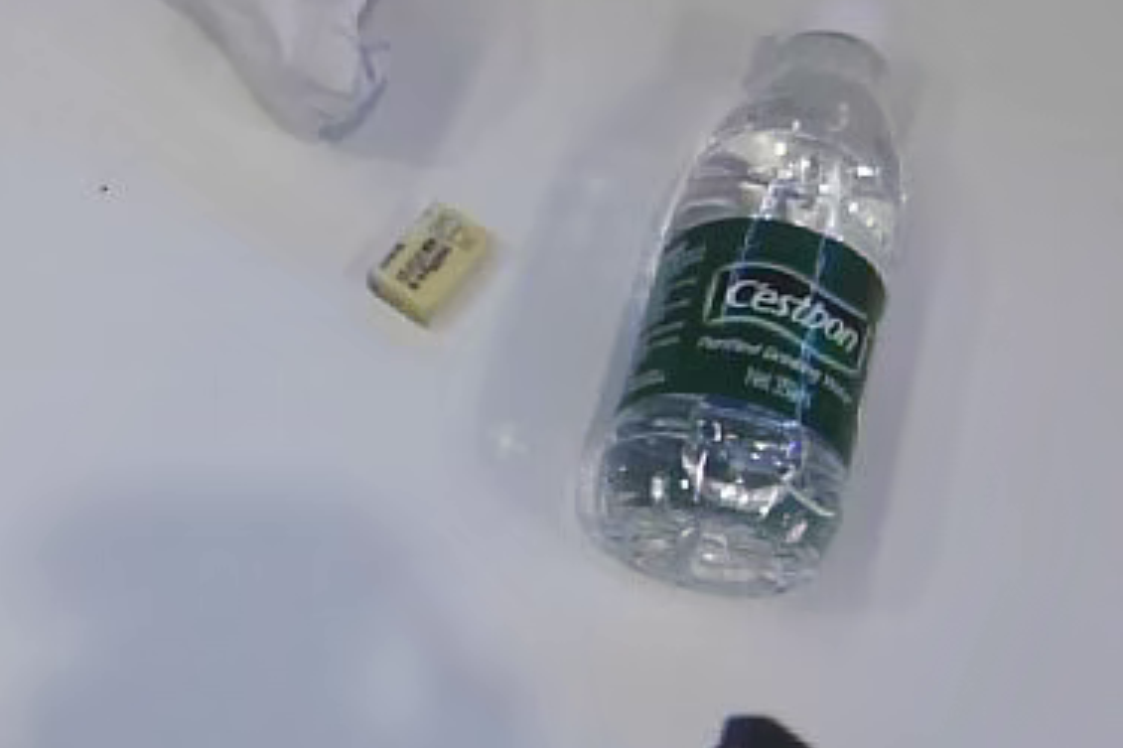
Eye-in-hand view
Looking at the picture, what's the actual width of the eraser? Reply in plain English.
Something like 35 mm.
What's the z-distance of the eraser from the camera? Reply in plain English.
Close to 418 mm.
